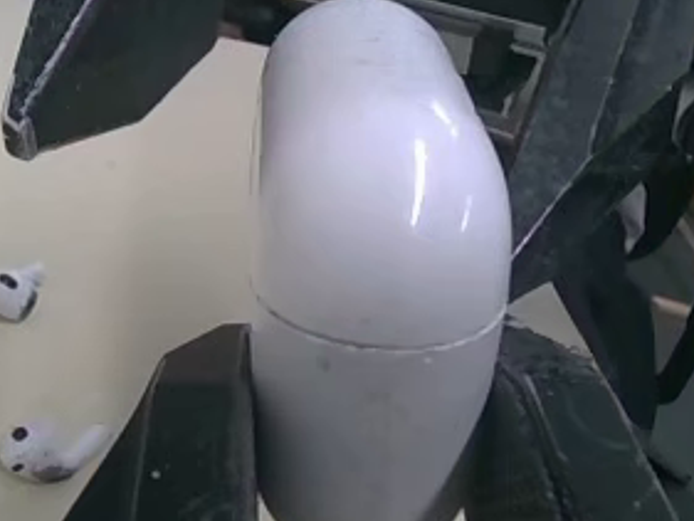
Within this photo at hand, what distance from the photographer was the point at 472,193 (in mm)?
77

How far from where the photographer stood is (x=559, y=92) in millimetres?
118

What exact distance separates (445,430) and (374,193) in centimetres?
1.9

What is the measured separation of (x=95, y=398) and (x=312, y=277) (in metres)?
0.219

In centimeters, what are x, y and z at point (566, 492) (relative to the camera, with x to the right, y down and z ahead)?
(1.5, 1.5, 6.6)

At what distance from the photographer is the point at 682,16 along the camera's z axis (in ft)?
0.433

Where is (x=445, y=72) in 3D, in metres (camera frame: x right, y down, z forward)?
(0.009, -0.017, 0.088)

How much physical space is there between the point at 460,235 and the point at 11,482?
20.0 cm

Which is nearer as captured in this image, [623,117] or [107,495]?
[107,495]

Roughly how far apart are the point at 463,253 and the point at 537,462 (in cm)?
1.6

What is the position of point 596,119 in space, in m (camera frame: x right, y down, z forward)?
(0.029, -0.016, 0.115)

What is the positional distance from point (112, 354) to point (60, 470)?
0.193ft

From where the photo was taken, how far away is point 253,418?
81mm

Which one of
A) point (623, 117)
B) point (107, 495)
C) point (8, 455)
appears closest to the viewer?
point (107, 495)

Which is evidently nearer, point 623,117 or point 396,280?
point 396,280

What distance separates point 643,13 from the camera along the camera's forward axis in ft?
0.431

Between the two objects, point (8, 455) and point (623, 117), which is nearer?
point (623, 117)

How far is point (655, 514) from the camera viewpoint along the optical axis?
6.6 cm

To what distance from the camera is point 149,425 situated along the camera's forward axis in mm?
72

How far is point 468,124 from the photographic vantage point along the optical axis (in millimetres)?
82

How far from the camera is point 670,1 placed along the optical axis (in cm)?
13.4

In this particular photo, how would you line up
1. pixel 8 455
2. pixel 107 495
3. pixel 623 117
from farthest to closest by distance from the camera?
pixel 8 455
pixel 623 117
pixel 107 495
